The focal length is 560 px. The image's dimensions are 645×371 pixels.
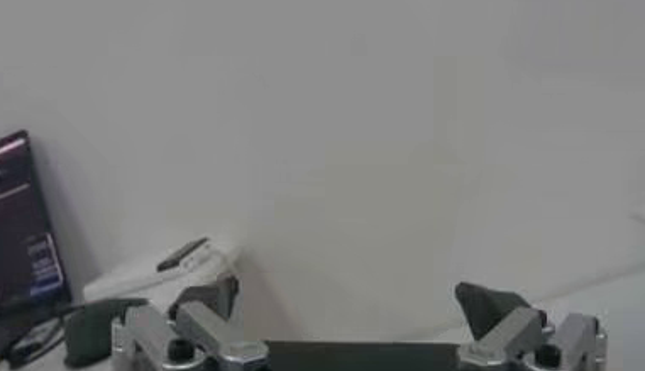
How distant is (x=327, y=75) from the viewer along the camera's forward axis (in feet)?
2.245

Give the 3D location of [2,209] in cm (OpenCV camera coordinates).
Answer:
(-45.3, 3.3, 79.1)

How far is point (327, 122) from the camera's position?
27.50 inches

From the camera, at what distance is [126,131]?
75.2cm

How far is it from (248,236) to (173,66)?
0.243 meters

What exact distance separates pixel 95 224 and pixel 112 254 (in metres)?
0.050

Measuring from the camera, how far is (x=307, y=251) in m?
0.745

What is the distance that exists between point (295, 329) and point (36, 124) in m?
0.459

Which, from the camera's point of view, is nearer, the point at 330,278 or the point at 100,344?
the point at 100,344

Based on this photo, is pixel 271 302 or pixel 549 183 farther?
pixel 271 302

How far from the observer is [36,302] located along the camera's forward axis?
789mm

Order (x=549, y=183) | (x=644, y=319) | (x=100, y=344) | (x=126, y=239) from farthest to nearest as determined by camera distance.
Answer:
(x=126, y=239) > (x=549, y=183) > (x=644, y=319) > (x=100, y=344)

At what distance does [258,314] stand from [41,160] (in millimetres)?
375

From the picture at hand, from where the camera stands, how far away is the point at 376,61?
66.9 cm

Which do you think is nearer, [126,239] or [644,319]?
[644,319]

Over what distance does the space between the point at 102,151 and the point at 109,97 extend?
0.251 feet

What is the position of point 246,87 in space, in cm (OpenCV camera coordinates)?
(-9.7, -12.6, 70.6)

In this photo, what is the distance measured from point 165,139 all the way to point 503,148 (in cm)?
43.6

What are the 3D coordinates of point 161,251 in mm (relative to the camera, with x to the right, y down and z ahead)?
(-223, 90, 780)

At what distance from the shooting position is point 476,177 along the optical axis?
68.2 cm

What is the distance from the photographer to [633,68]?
619mm

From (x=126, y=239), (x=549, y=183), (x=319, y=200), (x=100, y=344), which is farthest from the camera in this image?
(x=126, y=239)

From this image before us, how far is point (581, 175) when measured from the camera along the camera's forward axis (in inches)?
25.93
